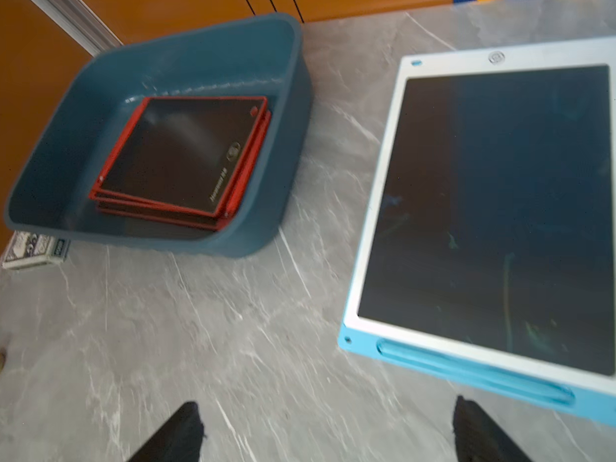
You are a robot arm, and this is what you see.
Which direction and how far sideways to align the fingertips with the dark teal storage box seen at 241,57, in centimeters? That's 10.8 centimeters to the left.
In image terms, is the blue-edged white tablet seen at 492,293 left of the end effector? No.
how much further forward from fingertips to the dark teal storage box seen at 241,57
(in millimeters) Around 379 millimeters forward.
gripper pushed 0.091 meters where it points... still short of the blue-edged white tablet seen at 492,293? Yes.
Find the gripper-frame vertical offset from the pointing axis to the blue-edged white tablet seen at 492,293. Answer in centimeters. You'd move 6.0 centimeters down.
